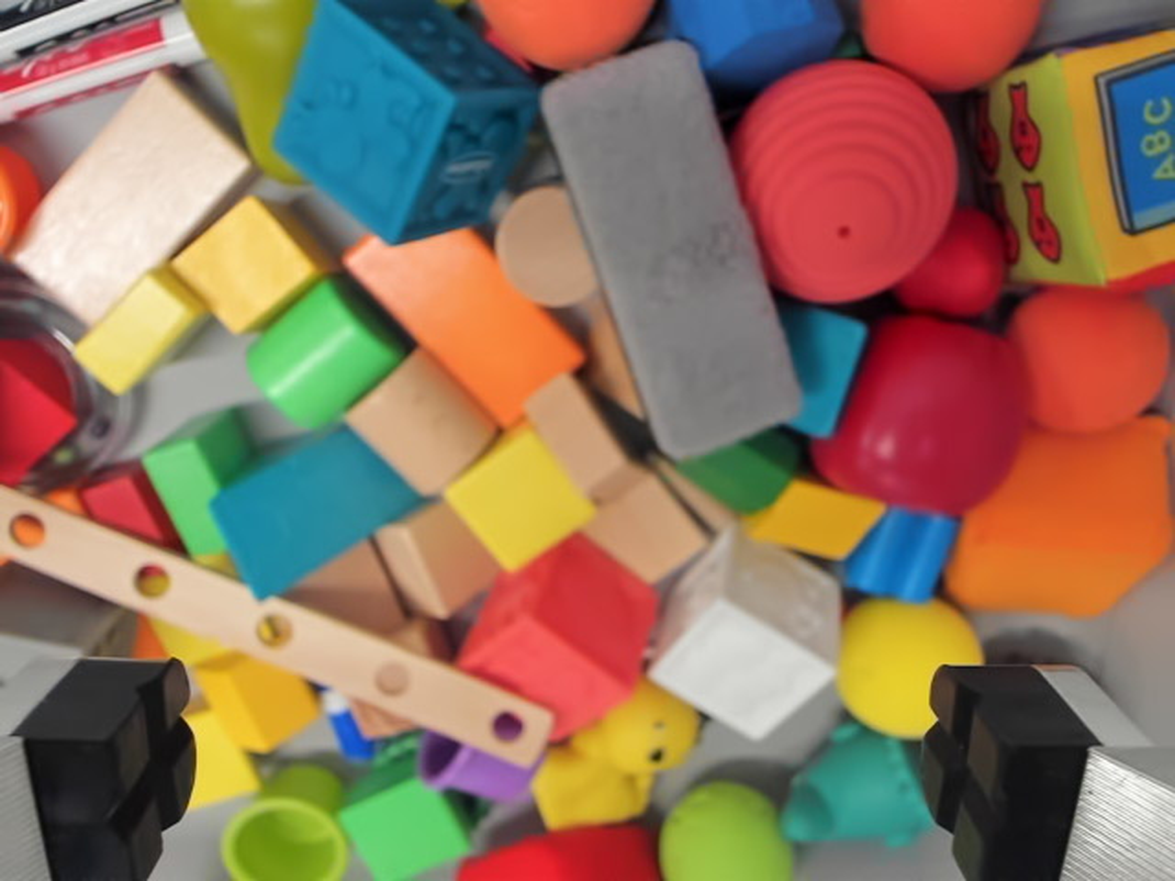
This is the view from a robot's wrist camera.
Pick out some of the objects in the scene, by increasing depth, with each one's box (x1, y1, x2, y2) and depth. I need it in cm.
1. blue textured cube: [275, 0, 538, 244], 28.4 cm
2. blue textured cube: [668, 0, 845, 94], 29.5 cm
3. gray felt eraser: [542, 42, 800, 459], 29.7 cm
4. red ribbed cup: [731, 61, 958, 303], 29.8 cm
5. blue textured cube: [780, 303, 868, 437], 33.3 cm
6. green cylinder block: [248, 277, 406, 429], 34.6 cm
7. orange rectangular block: [525, 374, 643, 501], 35.1 cm
8. teal rectangular block: [143, 409, 257, 556], 35.1 cm
9. red cube: [459, 536, 657, 740], 35.3 cm
10. orange rectangular block: [347, 349, 498, 496], 35.5 cm
11. orange rectangular block: [345, 229, 584, 428], 35.6 cm
12. wooden strip with holes: [0, 486, 553, 765], 36.0 cm
13. red cube: [79, 463, 182, 551], 36.1 cm
14. blue textured cube: [211, 428, 420, 598], 36.4 cm
15. blue textured cube: [846, 507, 960, 604], 37.6 cm
16. yellow ball: [837, 600, 982, 740], 38.2 cm
17. orange rectangular block: [582, 472, 707, 584], 38.6 cm
18. orange rectangular block: [375, 501, 499, 619], 39.0 cm
19. orange rectangular block: [285, 540, 406, 635], 39.0 cm

